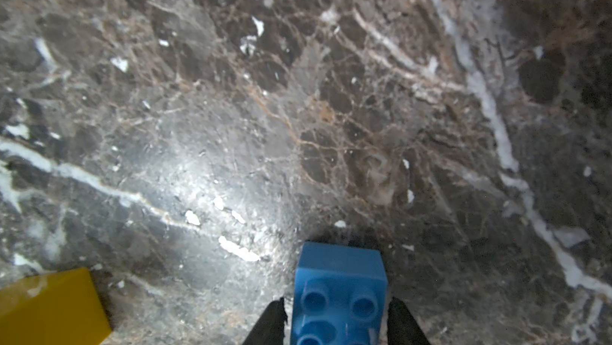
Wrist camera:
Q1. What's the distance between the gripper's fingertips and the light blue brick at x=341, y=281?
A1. About 0.7 in straight-line.

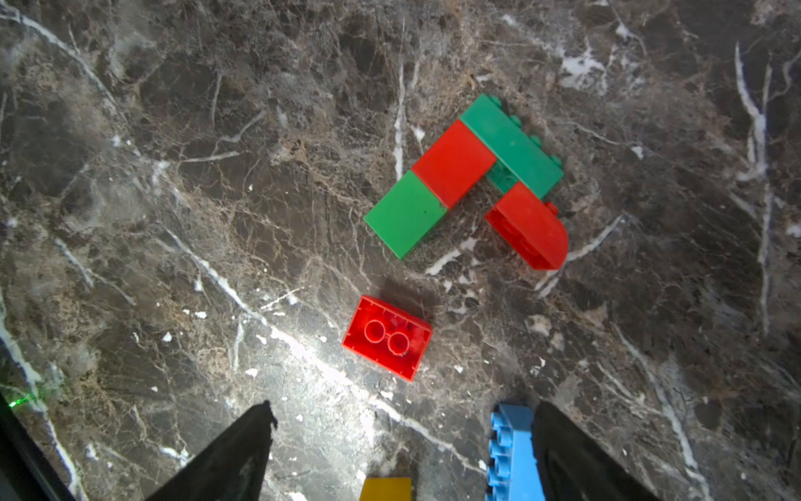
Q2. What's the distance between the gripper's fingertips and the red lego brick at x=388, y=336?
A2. About 3.2 in straight-line.

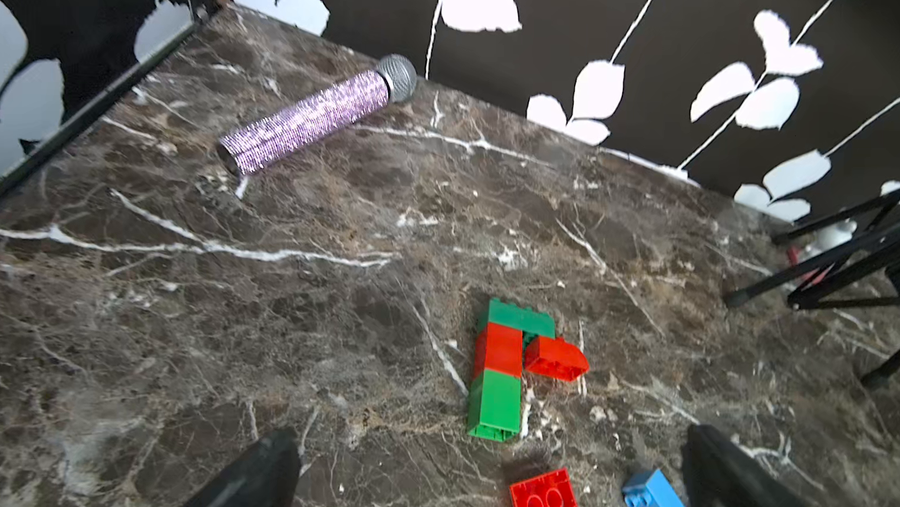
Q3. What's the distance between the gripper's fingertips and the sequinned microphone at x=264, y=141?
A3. About 13.8 in straight-line.

